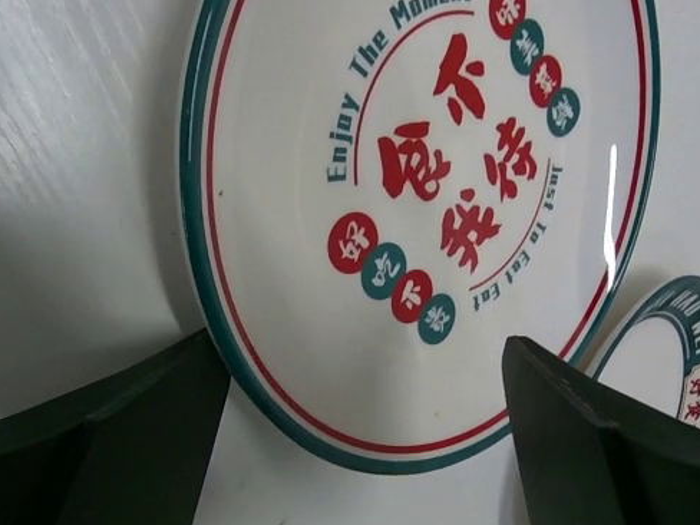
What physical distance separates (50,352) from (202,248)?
0.132ft

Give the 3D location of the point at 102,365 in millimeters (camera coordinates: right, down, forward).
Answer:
(-58, 24, 135)

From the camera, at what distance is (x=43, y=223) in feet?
0.400

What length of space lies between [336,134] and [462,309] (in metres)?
0.084

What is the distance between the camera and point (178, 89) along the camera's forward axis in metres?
0.131

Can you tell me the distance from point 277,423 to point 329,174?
0.071 metres

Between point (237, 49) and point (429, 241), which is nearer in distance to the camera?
point (237, 49)

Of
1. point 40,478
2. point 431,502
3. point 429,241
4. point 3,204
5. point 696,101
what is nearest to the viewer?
point 40,478

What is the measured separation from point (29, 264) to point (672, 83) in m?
0.282

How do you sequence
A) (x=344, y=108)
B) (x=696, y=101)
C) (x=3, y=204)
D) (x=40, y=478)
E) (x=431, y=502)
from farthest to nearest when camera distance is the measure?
(x=696, y=101) > (x=431, y=502) > (x=344, y=108) > (x=3, y=204) > (x=40, y=478)

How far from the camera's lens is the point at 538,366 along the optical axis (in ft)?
0.373

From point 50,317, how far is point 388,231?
0.306ft

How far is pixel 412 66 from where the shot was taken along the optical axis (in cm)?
16.6

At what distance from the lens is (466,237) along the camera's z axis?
19.6 centimetres

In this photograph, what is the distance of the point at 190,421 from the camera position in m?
0.123

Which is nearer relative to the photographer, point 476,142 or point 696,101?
point 476,142

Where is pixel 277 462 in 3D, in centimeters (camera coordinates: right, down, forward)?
(-2.2, 6.1, 17.2)

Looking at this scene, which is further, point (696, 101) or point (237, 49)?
point (696, 101)

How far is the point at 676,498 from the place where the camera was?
0.057 m

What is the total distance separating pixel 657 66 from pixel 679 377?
21.2cm

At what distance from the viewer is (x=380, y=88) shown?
0.161m

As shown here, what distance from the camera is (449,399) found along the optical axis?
204mm

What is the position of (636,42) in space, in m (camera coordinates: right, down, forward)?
(0.112, -0.086, 0.214)
